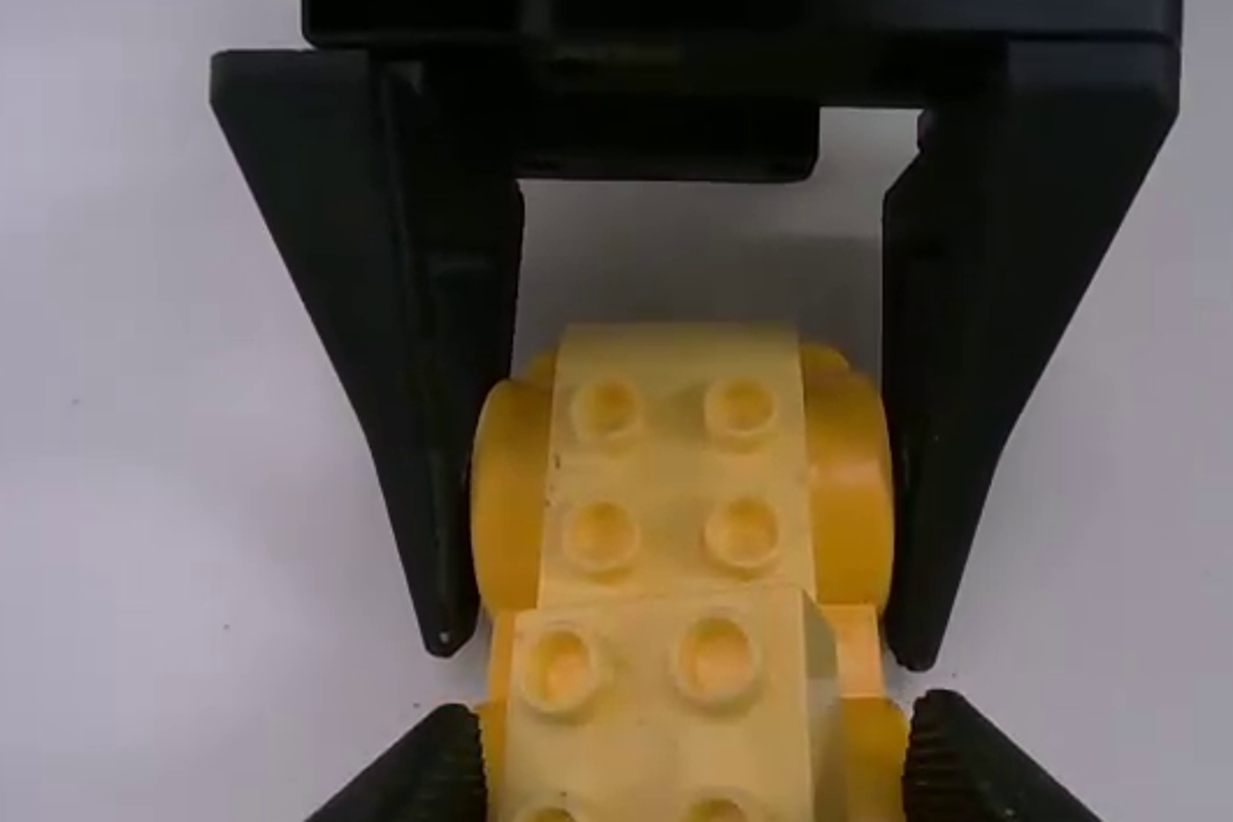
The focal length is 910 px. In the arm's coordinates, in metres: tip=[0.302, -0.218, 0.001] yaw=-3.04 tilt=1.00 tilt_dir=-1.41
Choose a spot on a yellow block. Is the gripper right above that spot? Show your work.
Yellow block: at (669, 795)
Going straight down, the gripper lands at: (697, 751)
Error right in the picture ≈ -0.002 m
Error up in the picture ≈ -0.005 m
Picture right, in the arm's axes = (cos(yaw), sin(yaw)) = (cos(-3.04), sin(-3.04)) = (-0.995, -0.101)
Picture up, in the arm's axes = (-sin(yaw), cos(yaw)) = (0.101, -0.995)
Move = error right * picture right + error up * picture up = -0.002 * (-0.995, -0.101) + (-0.005) * (0.101, -0.995) = (0.001, 0.005) m
Target = tip + move = (0.302, -0.218) + (0.001, 0.005) = (0.303, -0.213) m
Length of the move = sqrt(0.001^2 + 0.005^2) = 0.005 m
Lined up (within 0.02 m)? 0.005 < 0.02, so yes
